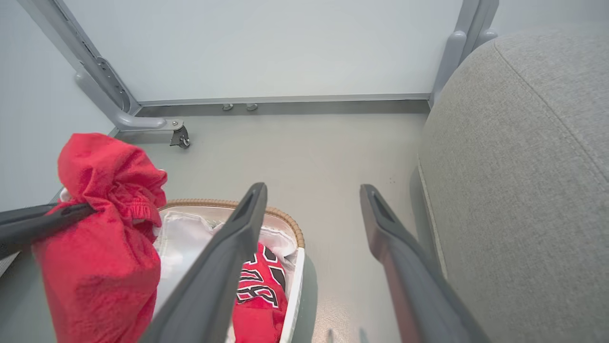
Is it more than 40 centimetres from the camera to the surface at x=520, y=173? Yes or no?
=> no
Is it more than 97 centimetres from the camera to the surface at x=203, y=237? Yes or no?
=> no
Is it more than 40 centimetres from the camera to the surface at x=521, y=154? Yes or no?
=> no
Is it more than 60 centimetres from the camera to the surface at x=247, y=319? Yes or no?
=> no
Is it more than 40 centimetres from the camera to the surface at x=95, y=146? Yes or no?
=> no
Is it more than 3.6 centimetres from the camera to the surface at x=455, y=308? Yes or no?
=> yes
